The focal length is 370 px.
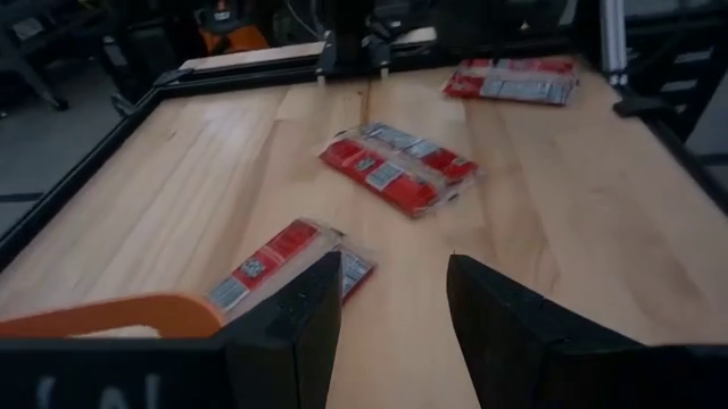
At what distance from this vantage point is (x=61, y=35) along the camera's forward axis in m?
2.989

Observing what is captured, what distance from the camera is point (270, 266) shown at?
1.093 ft

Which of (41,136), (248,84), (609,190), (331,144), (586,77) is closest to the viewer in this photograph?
(609,190)

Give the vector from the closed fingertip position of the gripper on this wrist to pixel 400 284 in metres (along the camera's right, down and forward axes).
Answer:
(0.019, 0.046, 0.206)

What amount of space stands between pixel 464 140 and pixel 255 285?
294 mm

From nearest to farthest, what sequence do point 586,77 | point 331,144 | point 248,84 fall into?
point 331,144 → point 586,77 → point 248,84

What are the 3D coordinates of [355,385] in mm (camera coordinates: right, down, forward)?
(-8, 126, 260)

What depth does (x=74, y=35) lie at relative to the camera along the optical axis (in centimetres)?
301.9

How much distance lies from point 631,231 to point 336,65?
1.571 feet

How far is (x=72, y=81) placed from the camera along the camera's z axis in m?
3.405

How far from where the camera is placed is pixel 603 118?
1.453ft

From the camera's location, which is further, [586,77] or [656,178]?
[586,77]

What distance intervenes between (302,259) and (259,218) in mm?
93

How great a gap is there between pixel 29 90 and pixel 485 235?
429.6 cm

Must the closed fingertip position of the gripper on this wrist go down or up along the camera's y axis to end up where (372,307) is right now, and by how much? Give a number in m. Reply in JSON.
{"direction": "down", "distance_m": 0.063}

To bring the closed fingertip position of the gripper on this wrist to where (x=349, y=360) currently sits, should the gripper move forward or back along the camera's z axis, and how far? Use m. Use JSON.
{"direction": "forward", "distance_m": 0.164}

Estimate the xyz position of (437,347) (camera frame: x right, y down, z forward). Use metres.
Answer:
(0.053, 0.103, 0.272)

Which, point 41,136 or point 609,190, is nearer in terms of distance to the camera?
point 609,190

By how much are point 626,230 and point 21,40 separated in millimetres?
4142

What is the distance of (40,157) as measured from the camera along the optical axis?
2.436m

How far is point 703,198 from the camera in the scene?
1.101ft

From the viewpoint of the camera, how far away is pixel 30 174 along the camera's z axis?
7.523ft

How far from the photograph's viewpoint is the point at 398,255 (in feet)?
1.109

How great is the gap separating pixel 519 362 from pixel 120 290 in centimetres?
39.5

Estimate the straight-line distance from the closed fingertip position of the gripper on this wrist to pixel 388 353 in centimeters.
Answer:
18.7

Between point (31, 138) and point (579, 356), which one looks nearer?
point (579, 356)

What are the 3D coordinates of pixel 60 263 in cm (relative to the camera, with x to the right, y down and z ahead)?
(-32.9, 5.9, 39.2)
